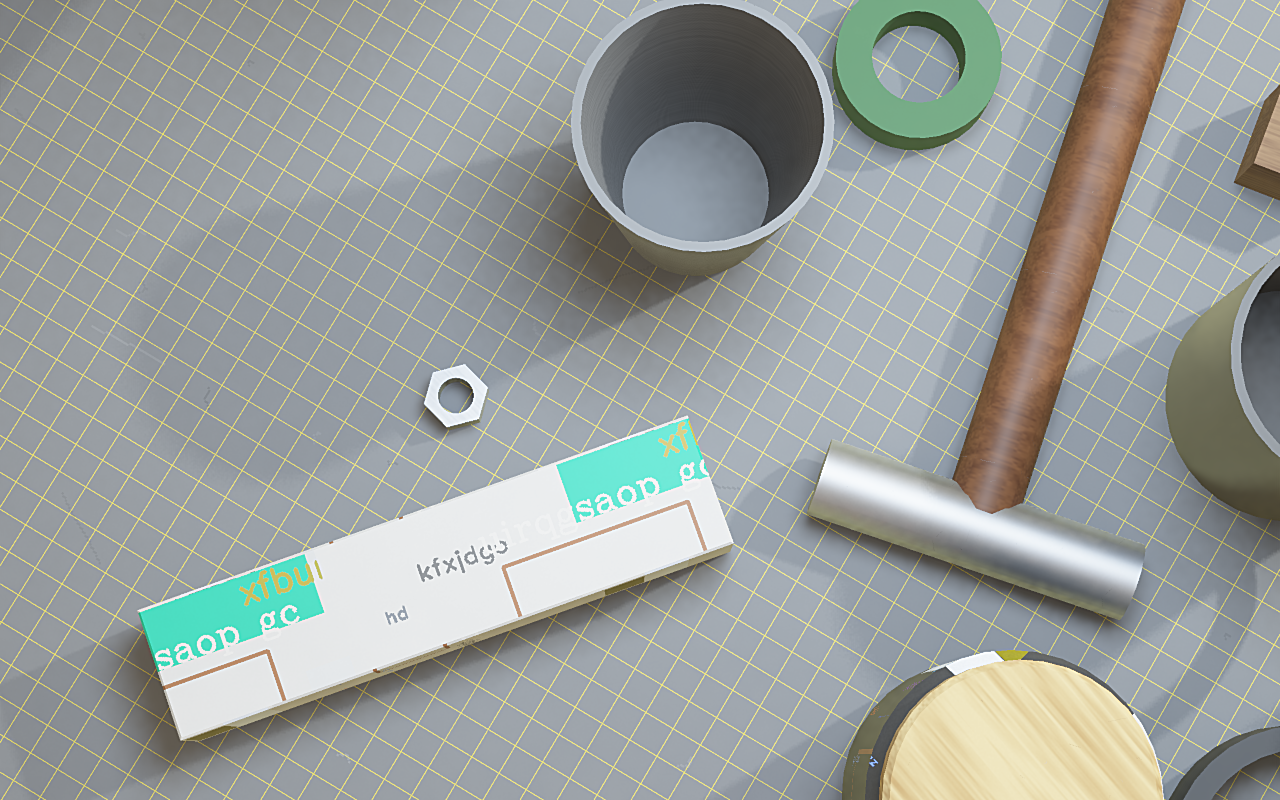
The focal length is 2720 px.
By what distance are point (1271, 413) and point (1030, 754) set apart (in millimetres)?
192

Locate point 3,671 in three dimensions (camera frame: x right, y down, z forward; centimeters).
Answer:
(-21.5, 9.2, 92.0)

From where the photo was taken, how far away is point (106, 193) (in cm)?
94.2

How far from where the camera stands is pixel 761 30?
0.846 m

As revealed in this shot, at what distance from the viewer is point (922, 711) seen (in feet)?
2.624

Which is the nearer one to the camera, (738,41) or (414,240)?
(738,41)

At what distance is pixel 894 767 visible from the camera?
0.798 m

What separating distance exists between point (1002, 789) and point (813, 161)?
200 mm

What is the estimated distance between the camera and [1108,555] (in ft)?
2.951

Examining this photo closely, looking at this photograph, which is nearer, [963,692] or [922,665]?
[963,692]

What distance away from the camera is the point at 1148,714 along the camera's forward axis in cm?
91.8

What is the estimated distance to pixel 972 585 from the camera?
3.032ft

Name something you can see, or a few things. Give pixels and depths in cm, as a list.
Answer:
- cup (701, 130): 94.1 cm
- hammer (1030, 363): 90.8 cm

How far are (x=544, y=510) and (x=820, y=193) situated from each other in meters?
0.152

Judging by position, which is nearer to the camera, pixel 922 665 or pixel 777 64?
pixel 777 64

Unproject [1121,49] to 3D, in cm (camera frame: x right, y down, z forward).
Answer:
(16.3, -11.9, 92.3)

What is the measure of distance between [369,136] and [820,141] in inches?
7.25

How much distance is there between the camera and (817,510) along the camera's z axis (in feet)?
2.978
